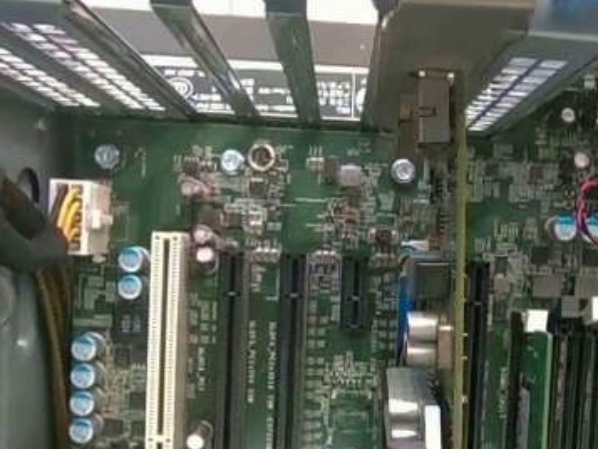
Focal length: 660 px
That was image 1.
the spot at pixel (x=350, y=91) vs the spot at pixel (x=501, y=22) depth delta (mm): 65
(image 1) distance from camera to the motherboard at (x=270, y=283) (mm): 229
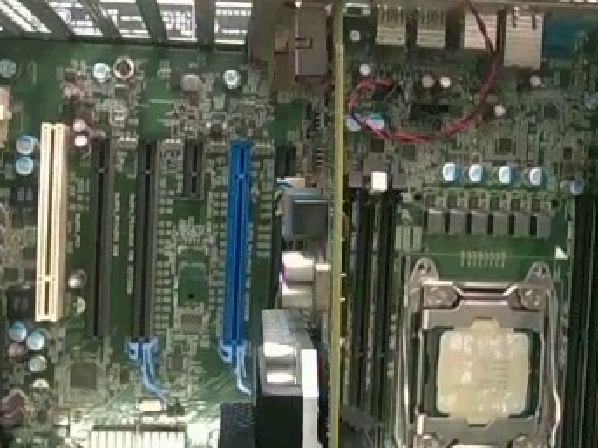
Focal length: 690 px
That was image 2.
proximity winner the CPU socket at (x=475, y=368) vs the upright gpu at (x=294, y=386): upright gpu
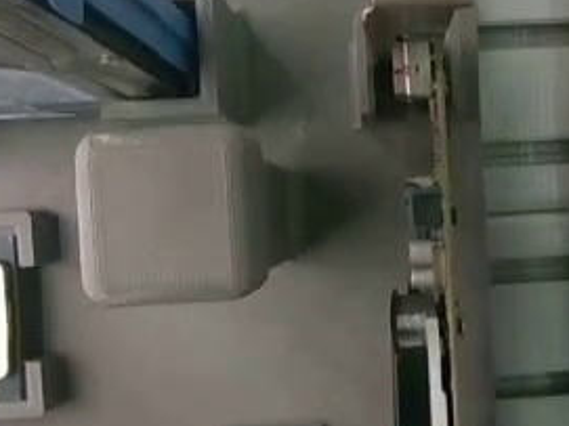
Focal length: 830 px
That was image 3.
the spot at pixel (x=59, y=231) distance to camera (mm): 286
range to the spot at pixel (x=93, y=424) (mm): 285
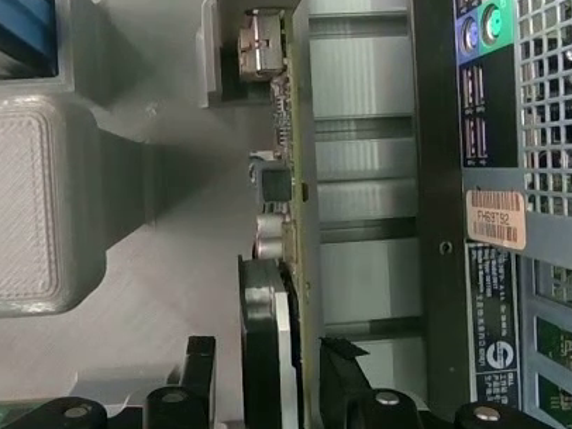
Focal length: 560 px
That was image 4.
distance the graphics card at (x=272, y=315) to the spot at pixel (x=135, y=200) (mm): 71
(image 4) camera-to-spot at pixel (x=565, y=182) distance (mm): 148
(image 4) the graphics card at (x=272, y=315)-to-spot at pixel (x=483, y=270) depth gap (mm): 72
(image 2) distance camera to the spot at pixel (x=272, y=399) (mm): 125
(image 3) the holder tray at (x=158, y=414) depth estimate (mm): 283
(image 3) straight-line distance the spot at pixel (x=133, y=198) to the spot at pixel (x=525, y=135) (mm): 172
